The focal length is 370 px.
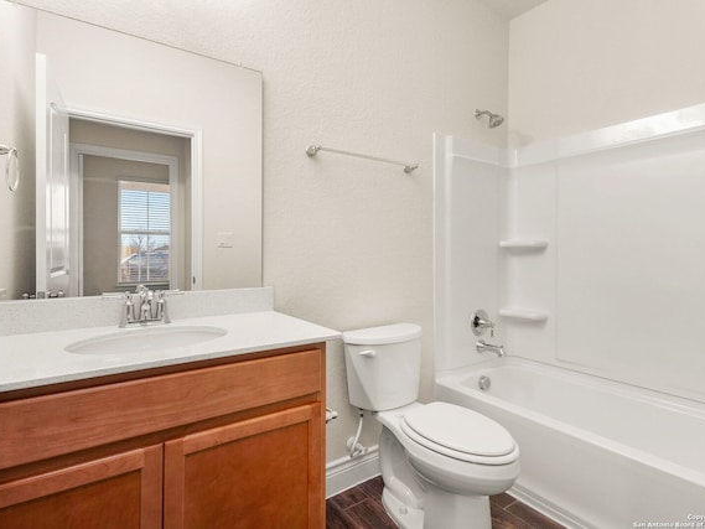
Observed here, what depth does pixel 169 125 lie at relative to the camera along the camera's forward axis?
4.49ft

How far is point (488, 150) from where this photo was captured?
242 centimetres

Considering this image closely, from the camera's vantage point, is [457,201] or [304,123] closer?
[304,123]

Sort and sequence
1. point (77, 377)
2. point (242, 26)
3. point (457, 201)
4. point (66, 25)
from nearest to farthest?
point (77, 377) → point (66, 25) → point (242, 26) → point (457, 201)

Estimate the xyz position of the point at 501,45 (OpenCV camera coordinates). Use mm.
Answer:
(1006, -1486, 2550)

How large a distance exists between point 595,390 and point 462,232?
112 centimetres

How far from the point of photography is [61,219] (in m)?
1.20

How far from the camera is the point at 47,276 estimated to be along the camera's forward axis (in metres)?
1.16

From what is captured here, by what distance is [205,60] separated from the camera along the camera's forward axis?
142cm

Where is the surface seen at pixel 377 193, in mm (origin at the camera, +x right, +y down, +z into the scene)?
(127, -364, 1927)

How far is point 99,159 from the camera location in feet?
4.16

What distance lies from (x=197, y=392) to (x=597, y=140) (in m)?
2.34

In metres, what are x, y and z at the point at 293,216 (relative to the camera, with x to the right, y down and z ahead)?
(-0.26, -0.21, 1.64)

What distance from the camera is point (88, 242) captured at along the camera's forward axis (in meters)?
1.25

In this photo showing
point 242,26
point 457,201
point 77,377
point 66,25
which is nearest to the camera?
point 77,377

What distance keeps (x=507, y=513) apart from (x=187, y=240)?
1.79 meters

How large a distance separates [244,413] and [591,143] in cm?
227

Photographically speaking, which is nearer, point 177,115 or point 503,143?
point 177,115

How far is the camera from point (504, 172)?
253cm

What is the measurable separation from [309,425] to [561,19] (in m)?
2.71

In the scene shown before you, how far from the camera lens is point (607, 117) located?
2.12 metres

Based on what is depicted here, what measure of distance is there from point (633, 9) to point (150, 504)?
299 centimetres

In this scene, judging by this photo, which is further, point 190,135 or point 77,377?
point 190,135
